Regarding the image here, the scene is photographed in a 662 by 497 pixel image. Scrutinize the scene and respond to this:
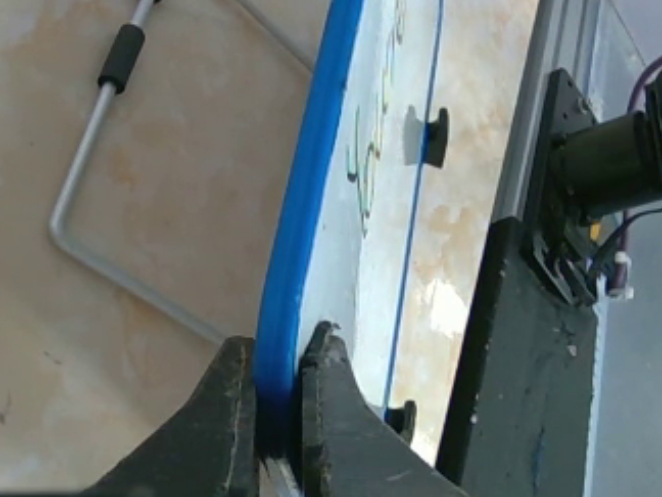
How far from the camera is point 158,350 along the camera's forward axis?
269 mm

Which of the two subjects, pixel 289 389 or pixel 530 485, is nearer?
pixel 289 389

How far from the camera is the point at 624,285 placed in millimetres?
605

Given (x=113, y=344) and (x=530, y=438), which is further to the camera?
(x=530, y=438)

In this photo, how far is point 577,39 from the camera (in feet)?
2.28

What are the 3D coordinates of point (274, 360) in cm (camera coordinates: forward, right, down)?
(11.1, -0.8, 1.6)

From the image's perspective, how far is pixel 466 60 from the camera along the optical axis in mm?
522

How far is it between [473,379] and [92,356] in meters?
0.23

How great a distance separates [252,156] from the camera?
0.33 meters

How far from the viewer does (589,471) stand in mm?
505

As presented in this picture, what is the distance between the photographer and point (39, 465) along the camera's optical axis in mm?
225

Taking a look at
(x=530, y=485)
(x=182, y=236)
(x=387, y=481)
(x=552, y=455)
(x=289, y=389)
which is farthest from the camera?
(x=552, y=455)

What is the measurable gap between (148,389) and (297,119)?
0.499ft

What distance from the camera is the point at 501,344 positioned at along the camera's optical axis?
1.482ft

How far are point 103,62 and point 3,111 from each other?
4.9cm

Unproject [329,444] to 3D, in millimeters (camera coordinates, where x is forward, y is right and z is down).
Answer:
(91, 0, 22)

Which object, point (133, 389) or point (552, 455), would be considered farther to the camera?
point (552, 455)

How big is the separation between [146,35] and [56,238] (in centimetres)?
9.5

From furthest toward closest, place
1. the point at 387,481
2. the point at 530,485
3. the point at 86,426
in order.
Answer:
the point at 530,485 → the point at 86,426 → the point at 387,481

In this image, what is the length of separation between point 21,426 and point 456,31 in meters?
0.39

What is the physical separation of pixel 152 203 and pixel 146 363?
58 mm

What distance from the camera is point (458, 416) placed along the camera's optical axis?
1.337 feet

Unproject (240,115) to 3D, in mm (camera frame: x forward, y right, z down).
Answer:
(331, -38, -55)
